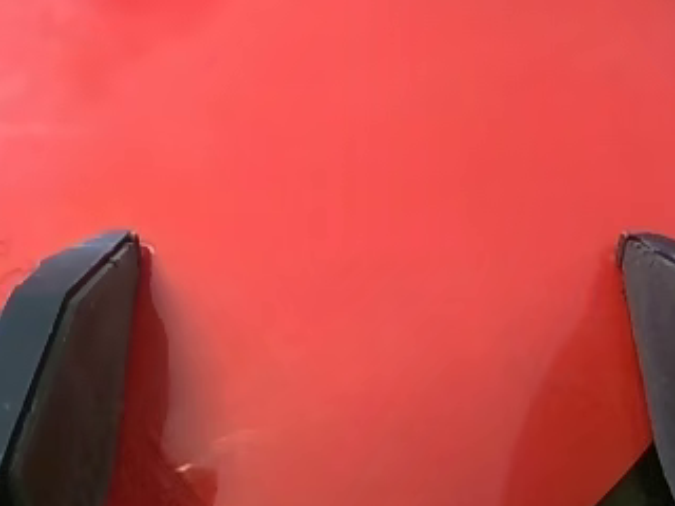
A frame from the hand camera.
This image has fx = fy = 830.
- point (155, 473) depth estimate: 115 mm
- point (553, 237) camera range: 131 mm
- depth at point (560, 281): 129 mm
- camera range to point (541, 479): 120 mm
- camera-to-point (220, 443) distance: 117 mm
